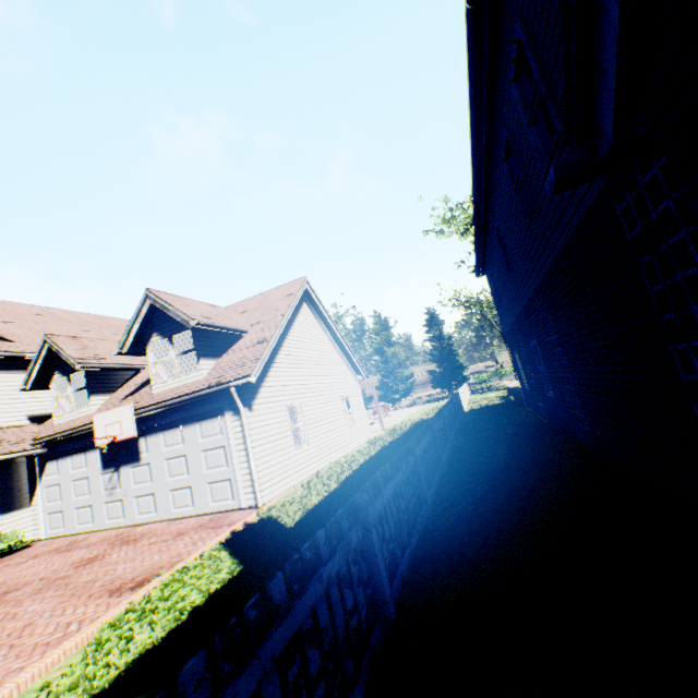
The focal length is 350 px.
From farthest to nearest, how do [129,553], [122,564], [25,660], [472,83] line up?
1. [129,553]
2. [122,564]
3. [472,83]
4. [25,660]

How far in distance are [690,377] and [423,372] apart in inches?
2528

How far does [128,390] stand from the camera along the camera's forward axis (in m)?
12.6

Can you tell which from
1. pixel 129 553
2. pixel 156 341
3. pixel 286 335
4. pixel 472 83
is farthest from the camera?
pixel 286 335

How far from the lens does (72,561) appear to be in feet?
28.9

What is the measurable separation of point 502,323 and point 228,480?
1317 cm

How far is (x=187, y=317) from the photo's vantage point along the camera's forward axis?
10.3 m

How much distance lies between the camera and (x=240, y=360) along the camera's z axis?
34.9 ft

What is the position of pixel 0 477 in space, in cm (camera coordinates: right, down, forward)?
(-1221, 449, 1223)

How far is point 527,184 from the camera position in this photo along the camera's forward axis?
5906 mm

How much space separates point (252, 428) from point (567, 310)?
8.03 metres

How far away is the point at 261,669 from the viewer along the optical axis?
1.66m

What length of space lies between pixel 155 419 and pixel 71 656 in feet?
23.5

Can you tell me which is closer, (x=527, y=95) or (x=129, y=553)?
(x=527, y=95)

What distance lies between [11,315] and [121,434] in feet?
37.9

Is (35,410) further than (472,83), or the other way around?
(35,410)

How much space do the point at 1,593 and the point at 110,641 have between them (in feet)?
18.4

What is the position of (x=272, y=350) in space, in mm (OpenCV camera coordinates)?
(-2621, 56, 11898)

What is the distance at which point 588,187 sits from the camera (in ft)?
12.4

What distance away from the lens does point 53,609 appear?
6043mm

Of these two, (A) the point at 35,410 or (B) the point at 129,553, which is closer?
(B) the point at 129,553

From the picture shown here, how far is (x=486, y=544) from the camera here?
409 cm

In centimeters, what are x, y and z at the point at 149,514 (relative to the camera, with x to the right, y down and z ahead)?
(-619, 514, 1086)
